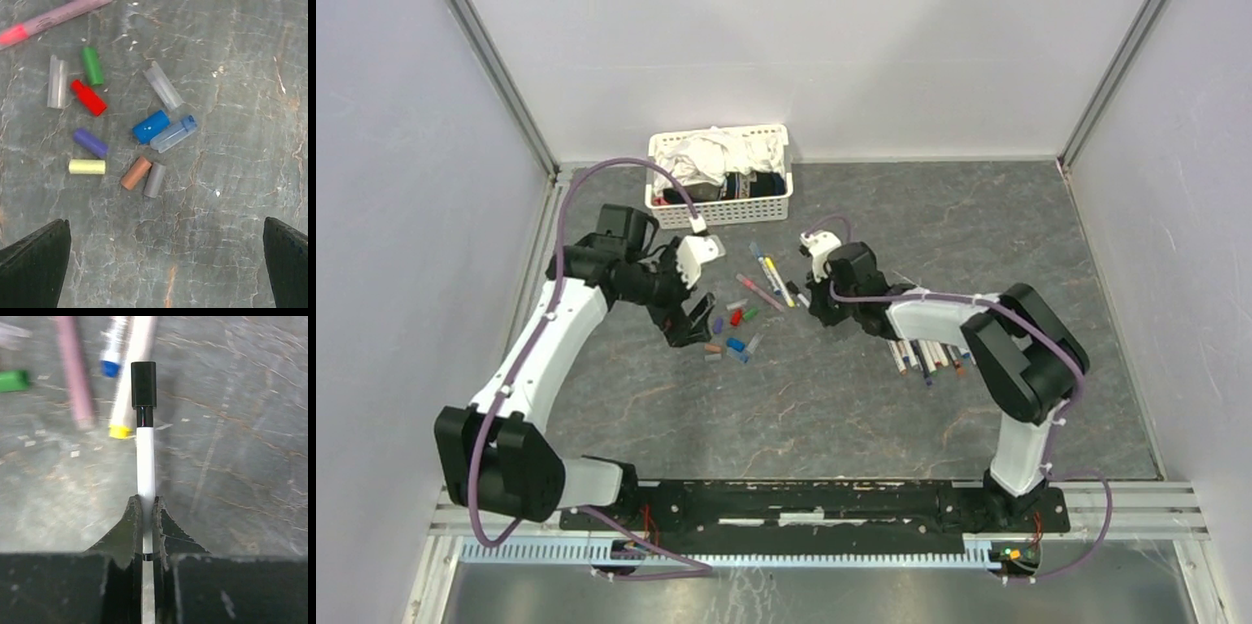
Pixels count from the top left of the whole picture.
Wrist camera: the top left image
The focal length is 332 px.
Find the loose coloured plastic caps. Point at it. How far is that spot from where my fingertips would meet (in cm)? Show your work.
Where the fingertips would meet: at (165, 226), depth ≈ 14.9 cm
Loose coloured plastic caps: at (149, 127), depth ≈ 28.1 cm
Forward = object depth - fingertip depth = 28.1 - 14.9 = 13.2 cm
Right of the fingertips ≈ -1.5 cm
Down from the fingertips ≈ -6.7 cm
Distance = √(forward² + right² + down²) = √(13.2² + (-1.5)² + (-6.7)²) = 14.9 cm
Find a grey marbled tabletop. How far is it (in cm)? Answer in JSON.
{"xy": [270, 115], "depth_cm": 30.0}
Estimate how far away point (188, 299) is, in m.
0.321
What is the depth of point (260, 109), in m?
0.299
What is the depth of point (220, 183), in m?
0.306
